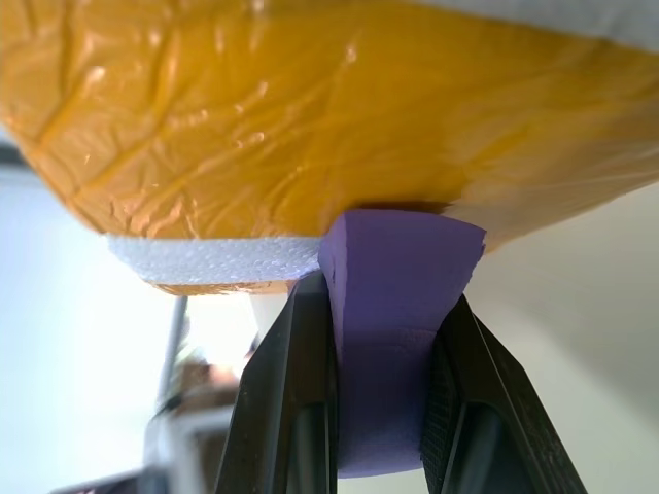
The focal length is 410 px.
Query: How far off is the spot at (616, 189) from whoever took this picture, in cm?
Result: Maybe 7.2 centimeters.
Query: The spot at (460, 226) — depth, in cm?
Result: Its depth is about 6.1 centimeters.
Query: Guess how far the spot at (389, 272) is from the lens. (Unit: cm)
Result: Looks like 6.1 centimeters.
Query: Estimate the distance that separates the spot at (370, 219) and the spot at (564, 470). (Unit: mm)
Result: Somewhere around 44 millimeters.
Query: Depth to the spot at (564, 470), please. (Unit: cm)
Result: Its depth is about 5.5 centimeters.
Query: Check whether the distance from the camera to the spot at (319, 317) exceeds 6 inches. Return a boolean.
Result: False
